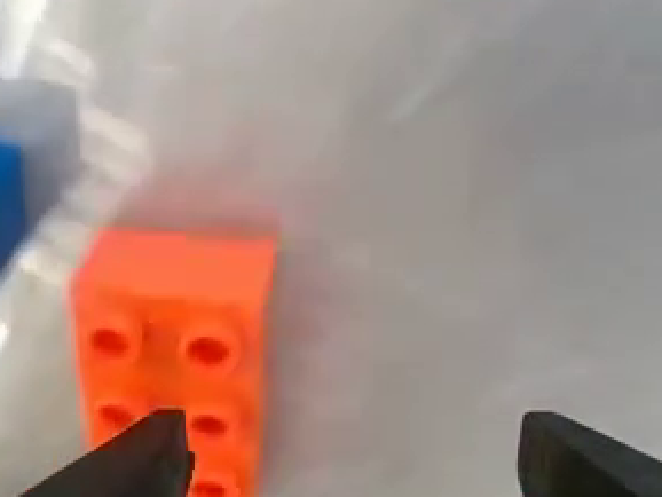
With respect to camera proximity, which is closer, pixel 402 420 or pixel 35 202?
pixel 35 202

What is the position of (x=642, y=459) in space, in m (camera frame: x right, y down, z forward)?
(0.036, 0.024, 0.087)

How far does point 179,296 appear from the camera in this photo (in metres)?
0.110

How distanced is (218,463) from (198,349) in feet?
0.081

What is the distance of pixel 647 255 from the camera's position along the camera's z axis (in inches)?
5.11

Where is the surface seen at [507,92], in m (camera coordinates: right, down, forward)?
(0.026, -0.023, 0.117)

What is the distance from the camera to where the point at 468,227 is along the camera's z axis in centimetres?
12.8

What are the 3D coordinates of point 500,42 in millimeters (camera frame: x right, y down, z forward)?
(24, -30, 113)

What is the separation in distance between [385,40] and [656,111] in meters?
0.042

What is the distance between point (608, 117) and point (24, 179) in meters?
0.095

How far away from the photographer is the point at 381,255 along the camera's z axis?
5.17 inches

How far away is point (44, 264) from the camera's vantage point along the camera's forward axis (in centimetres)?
13.5

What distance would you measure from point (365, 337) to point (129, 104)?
60mm

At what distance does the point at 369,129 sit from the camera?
0.395 ft

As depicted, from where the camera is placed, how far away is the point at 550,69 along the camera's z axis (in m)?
0.115

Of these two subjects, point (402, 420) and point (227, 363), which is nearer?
point (227, 363)

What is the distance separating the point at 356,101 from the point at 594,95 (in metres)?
0.035

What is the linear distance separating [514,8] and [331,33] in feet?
0.085

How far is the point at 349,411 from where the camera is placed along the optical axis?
0.491 feet

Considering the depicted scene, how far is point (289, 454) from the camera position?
0.157m

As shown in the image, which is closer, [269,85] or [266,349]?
[269,85]
